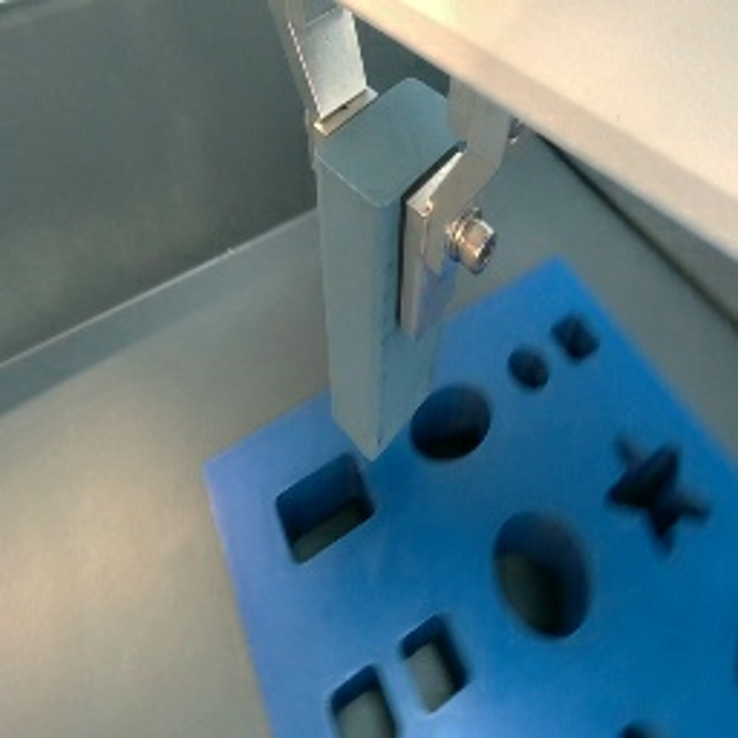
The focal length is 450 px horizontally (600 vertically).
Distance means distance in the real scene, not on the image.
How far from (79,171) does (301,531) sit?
0.752 feet

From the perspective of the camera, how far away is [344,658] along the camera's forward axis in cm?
18.3

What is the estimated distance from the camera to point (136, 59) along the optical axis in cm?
28.4

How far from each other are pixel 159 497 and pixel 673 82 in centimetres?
28.0

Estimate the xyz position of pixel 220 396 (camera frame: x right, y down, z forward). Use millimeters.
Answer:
(-94, 14, 301)

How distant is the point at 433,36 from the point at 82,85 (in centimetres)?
28.3

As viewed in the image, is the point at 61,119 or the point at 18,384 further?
the point at 18,384

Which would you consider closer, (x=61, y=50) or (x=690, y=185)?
(x=690, y=185)

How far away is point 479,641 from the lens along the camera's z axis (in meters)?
0.184

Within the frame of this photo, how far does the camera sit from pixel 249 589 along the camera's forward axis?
7.75 inches

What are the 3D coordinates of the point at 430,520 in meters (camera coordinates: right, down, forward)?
(0.032, 0.053, 0.208)

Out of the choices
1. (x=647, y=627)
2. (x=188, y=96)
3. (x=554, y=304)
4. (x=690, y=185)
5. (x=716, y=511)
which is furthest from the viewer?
(x=188, y=96)

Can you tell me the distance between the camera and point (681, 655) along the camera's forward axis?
180 millimetres

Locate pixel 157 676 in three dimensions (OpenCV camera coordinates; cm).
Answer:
(-10.4, 11.7, 22.7)

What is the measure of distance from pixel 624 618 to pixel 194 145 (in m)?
0.331

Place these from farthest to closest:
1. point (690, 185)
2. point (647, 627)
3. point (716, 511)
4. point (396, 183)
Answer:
point (716, 511), point (647, 627), point (396, 183), point (690, 185)

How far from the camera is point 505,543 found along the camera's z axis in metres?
0.229

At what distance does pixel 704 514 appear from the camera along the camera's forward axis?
20.6 cm

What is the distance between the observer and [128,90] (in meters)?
0.288

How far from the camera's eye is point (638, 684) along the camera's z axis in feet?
0.577

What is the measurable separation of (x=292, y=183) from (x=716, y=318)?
12.73 inches

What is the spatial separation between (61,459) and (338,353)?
221mm

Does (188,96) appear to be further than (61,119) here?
Yes
